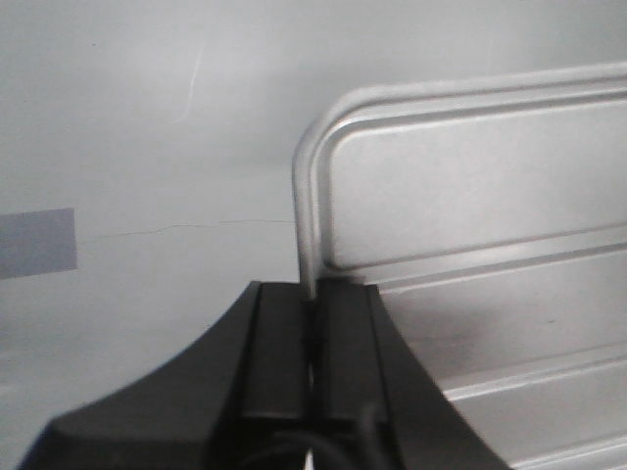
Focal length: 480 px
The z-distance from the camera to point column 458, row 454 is 2.4 in.
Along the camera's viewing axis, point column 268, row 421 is 3.0 in out.
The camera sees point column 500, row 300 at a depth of 5.8 in.
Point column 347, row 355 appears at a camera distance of 3.4 in.
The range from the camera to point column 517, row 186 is 5.3 in.
